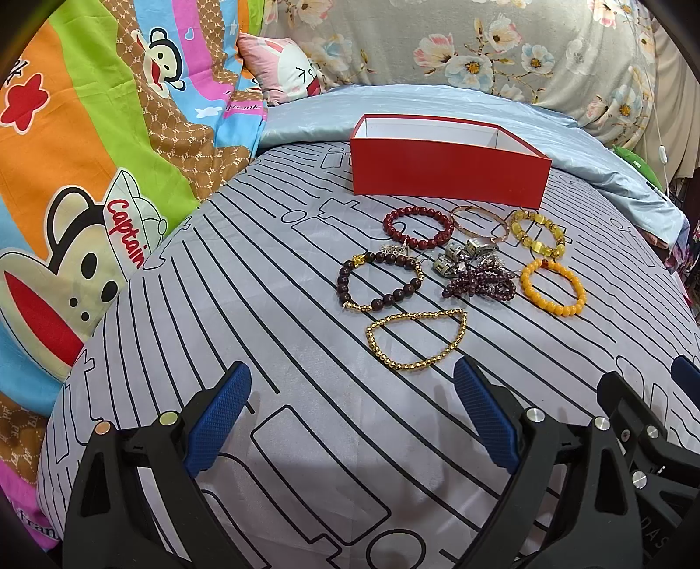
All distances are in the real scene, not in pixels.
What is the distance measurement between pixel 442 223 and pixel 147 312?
277 millimetres

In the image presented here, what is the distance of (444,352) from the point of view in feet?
0.47

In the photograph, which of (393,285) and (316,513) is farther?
(393,285)

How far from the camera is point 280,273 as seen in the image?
0.668ft

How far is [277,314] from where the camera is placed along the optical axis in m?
0.17

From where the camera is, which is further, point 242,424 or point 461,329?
point 461,329

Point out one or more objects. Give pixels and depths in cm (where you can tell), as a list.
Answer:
- floral duvet [481, 44]
- thin rose-gold bangle [479, 223]
- pale blue sheet [437, 104]
- open red box [451, 175]: 25.3 cm
- gold bead chain [416, 339]
- colourful cartoon quilt [87, 175]

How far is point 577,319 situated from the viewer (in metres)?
0.15

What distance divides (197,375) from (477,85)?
4.486 ft

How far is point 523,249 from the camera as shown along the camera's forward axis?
0.685ft

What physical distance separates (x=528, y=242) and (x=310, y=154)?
35.4 centimetres

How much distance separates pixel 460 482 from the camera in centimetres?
9.3

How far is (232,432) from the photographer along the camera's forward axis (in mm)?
118

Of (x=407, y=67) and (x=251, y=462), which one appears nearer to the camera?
(x=251, y=462)

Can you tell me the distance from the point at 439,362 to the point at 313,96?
1.09m

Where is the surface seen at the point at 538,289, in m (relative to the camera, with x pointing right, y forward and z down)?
(0.148, 0.175, 0.004)

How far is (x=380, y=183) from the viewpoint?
0.27 m

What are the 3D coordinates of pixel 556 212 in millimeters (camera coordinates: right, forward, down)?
(258, 256, -90)
